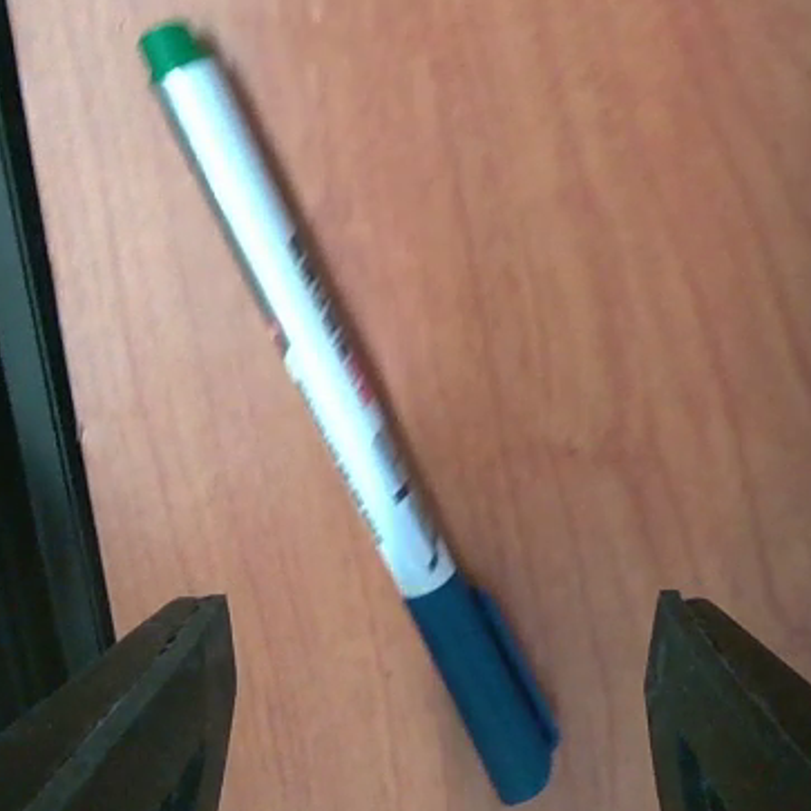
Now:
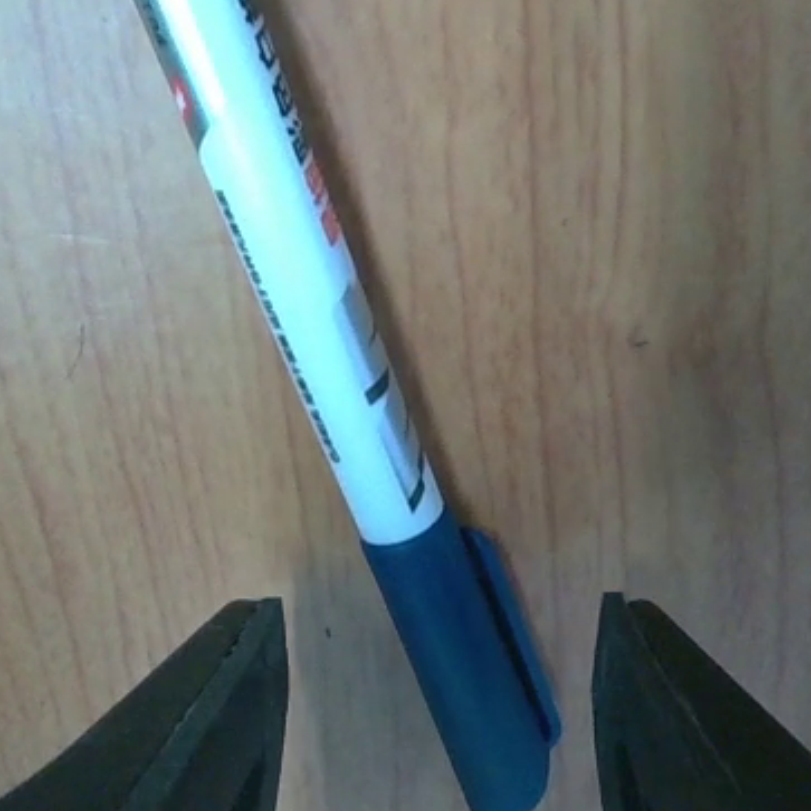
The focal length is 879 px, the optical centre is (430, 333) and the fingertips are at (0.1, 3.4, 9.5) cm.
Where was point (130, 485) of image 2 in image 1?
[250, 576]
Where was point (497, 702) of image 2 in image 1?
[509, 715]
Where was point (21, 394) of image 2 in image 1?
[180, 519]
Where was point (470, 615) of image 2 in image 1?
[480, 646]
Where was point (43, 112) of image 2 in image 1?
[191, 344]
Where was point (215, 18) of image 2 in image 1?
[290, 285]
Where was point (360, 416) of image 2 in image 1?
[392, 511]
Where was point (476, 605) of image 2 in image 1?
[484, 639]
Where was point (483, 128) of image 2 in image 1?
[453, 328]
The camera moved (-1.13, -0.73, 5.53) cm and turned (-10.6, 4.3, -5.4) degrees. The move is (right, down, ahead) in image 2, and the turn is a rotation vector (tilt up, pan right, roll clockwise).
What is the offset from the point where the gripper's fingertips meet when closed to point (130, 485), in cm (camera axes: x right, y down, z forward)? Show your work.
Match in image 1: (250, 576)
Lens distortion: small
With the camera's turn undone = (250, 576) rotated by (10.6, -4.3, 5.4) degrees = (172, 390)
Shift in y = 390 − 485 = -95 px
Pixels from centre = 390 − 333 = 57 px
Depth = (focal length × move down − pixels from centre × move ahead) / shift = (879 × (-0.73) − 57 × 5.53) / (-95) = (-641.67 − 315.21) / (-95) = -956.88 / (-95) = 10.1 cm
Right of the camera = (x − centre x) × depth / focal length = (130 − 430) × 10.1 / 879 = -3.4 cm
Down from the camera = (y − centre y) × depth / focal length = (485 − 333) × 10.1 / 879 = 1.7 cm
From the fingertips = (right, down, depth) − fingertips = (-3.4, 1.7, 10.1) − (0.1, 3.4, 9.5) = (-3.5, -1.7, 0.6) cm
Between the fingers? maybe
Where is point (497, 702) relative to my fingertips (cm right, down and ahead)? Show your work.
Match in image 1: (509, 715)
Lens distortion: small
With the camera's turn undone = (509, 715) rotated by (10.6, -4.3, 5.4) degrees = (413, 536)
Shift in y = 536 − 702 = -166 px
Pixels from centre = 536 − 333 = 203 px
Depth = (focal length × move down − pixels from centre × move ahead) / shift = (879 × (-0.73) − 203 × 5.53) / (-166) = (-641.67 − 1122.59) / (-166) = -1764.26 / (-166) = 10.6 cm
Right of the camera = (x − centre x) × depth / focal length = (497 − 430) × 10.6 / 879 = 0.8 cm
Down from the camera = (y − centre y) × depth / focal length = (702 − 333) × 10.6 / 879 = 4.4 cm
From the fingertips = (right, down, depth) − fingertips = (0.8, 4.4, 10.6) − (0.1, 3.4, 9.5) = (0.7, 1.0, 1.1) cm
Between the fingers? maybe
